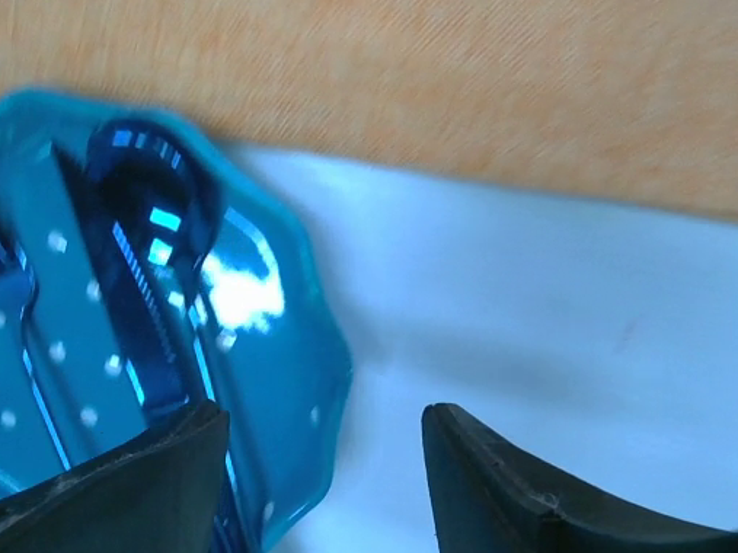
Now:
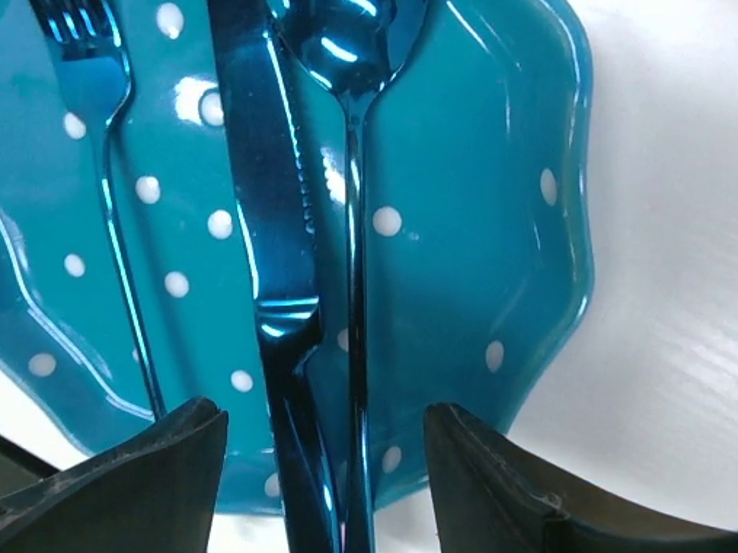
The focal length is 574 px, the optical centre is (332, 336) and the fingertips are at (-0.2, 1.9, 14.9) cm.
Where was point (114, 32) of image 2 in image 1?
[21, 254]
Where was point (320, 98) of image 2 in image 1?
[163, 273]
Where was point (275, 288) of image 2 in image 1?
[156, 401]
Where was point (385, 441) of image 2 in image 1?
[263, 497]
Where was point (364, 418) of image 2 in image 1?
[239, 486]
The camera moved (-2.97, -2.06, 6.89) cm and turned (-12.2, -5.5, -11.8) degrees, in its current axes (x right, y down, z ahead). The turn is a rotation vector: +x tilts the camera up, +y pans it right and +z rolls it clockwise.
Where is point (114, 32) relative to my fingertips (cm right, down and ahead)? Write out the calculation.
Same point in image 1: (21, 254)
Lens distortion: small, but the point shifts too little to triangulate reliably
Depth ≈ 14.8 cm
Right of the camera = (x - centre x) × depth / focal length = (114 - 332) × 14.8 / 574 = -5.6 cm
Down from the camera = (y - centre y) × depth / focal length = (32 - 336) × 14.8 / 574 = -7.8 cm
Offset = (right, down, depth) - fingertips = (-5.6, -7.8, 14.8) - (-0.2, 1.9, 14.9) = (-5.4, -9.7, -0.1) cm
Between the fingers? no
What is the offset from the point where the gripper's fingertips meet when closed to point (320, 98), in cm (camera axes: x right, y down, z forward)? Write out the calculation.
Same point in image 1: (163, 273)
Lens distortion: small
Corrected for the turn = (163, 273) rotated by (12.2, 5.5, 11.8) degrees = (244, 119)
Disparity in x = 244 - 320 = -76 px
Pixels from centre = 244 - 332 = -88 px
Depth = (focal length × move right - pixels from centre × move ahead) / disparity = (574 × (-2.97) - (-88) × 6.89) / (-76) = (-1704.78 - (-606.32)) / (-76) = -1098.46 / (-76) = 14.5 cm
Right of the camera = (x - centre x) × depth / focal length = (320 - 332) × 14.5 / 574 = -0.3 cm
Down from the camera = (y - centre y) × depth / focal length = (98 - 336) × 14.5 / 574 = -6.0 cm
Offset = (right, down, depth) - fingertips = (-0.3, -6.0, 14.5) - (-0.2, 1.9, 14.9) = (-0.1, -7.9, -0.4) cm
Between the fingers? no
